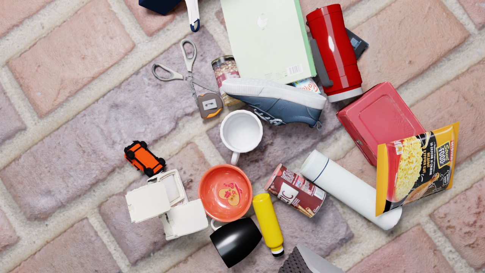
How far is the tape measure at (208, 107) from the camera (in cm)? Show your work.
Opposite edges: (206, 93), (213, 116)
Actual size parallel to the image plane ≈ 5.8 cm
Apparent size = √((213 − 206)² + (116 − 93)²) = 24 px
Focal length ≈ 350 px
Distance = focal length × actual size ÷ apparent size = 350 × 5.8 ÷ 24 = 84.6 cm
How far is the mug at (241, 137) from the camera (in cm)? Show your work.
Opposite edges: (235, 110), (235, 165)
Actual size parallel to the image plane ≈ 12.3 cm
Apparent size = 165 − 110 = 55 px
Distance = focal length × actual size ÷ apparent size = 350 × 12.3 ÷ 55 = 78.3 cm
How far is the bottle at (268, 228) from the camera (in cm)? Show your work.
Opposite edges: (259, 194), (279, 256)
Actual size parallel to the image plane ≈ 14.9 cm
Apparent size = √((279 − 259)² + (256 − 194)²) = 65 px
Distance = focal length × actual size ÷ apparent size = 350 × 14.9 ÷ 65 = 80.2 cm
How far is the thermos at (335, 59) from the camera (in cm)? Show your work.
Opposite edges: (318, 8), (347, 98)
Actual size parallel to the image plane ≈ 20.7 cm
Apparent size = √((347 − 318)² + (98 − 8)²) = 95 px
Distance = focal length × actual size ÷ apparent size = 350 × 20.7 ÷ 95 = 76.3 cm
